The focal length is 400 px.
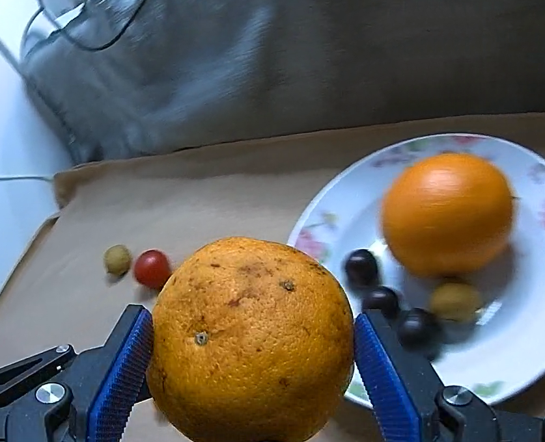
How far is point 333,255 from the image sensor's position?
0.810 ft

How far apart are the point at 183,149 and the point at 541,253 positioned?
13.56 inches

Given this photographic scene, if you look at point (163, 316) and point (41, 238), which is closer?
point (163, 316)

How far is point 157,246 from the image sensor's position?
366 mm

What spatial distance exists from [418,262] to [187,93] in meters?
0.245

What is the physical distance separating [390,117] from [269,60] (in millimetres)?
100

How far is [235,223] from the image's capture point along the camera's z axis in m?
0.333

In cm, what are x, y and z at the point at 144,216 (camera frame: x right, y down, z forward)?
(-13.4, -0.4, 40.6)

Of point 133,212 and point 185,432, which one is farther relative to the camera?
point 133,212

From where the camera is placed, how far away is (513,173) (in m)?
0.209

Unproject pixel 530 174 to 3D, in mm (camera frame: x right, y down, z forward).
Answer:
(152, -26, 199)

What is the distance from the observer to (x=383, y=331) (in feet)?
0.341

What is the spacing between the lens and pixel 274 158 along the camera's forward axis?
35.3 centimetres

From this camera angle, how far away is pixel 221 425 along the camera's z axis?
0.102 metres

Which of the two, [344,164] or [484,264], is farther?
[344,164]

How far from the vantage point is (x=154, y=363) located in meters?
0.113

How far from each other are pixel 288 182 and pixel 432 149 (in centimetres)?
12.6

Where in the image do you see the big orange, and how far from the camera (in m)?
(251,344), 0.103 m
